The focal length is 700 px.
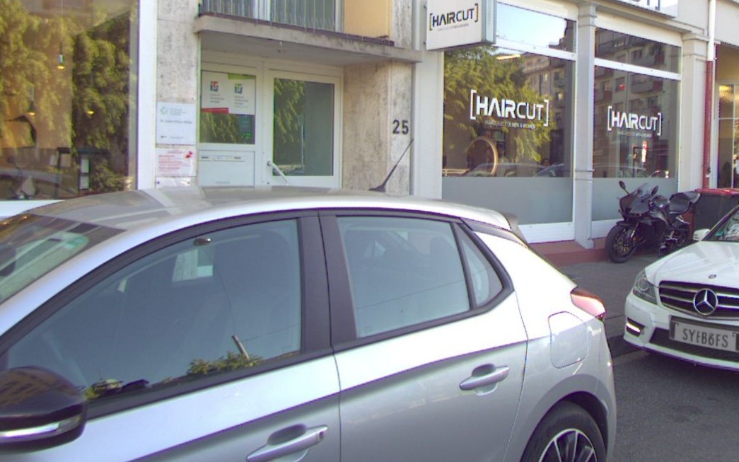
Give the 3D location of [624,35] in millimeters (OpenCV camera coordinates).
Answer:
(4624, -3402, 12184)

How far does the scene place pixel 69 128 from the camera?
858cm

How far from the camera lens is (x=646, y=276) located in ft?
18.5

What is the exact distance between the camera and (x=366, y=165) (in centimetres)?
801

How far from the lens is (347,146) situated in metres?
8.27

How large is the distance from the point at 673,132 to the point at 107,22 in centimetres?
921

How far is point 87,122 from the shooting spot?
8.05 meters

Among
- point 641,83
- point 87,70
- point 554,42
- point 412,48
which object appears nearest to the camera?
point 412,48

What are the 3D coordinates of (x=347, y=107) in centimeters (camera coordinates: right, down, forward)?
(-26, -140, 826)

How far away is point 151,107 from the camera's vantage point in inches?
243

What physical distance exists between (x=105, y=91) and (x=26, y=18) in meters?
3.90

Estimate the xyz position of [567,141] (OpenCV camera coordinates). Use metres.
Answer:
(2.92, -1.27, 10.11)

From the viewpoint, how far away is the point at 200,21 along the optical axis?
6.20 metres

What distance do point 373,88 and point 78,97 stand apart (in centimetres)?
342

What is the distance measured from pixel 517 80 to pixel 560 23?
5778mm

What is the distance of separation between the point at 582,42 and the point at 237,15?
18.1ft

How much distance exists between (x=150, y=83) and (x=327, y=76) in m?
2.48

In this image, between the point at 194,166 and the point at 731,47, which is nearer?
the point at 194,166

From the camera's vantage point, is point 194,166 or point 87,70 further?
point 87,70

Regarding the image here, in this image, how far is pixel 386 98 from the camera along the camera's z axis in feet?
25.3

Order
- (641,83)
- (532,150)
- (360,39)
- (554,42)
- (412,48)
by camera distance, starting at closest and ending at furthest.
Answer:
1. (360,39)
2. (412,48)
3. (554,42)
4. (641,83)
5. (532,150)

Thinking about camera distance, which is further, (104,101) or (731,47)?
(731,47)

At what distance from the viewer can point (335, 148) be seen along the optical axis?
818 cm
